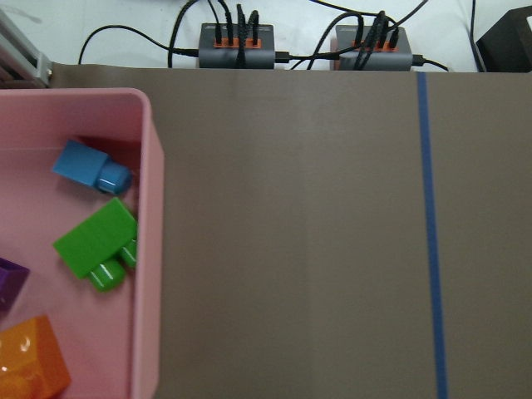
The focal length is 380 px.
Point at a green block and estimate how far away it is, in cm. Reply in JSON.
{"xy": [91, 248], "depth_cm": 32.3}
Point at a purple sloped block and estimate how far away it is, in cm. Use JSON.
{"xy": [13, 274], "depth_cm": 31.4}
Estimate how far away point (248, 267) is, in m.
0.354
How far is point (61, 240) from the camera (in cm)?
32.3
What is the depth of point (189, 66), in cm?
49.6
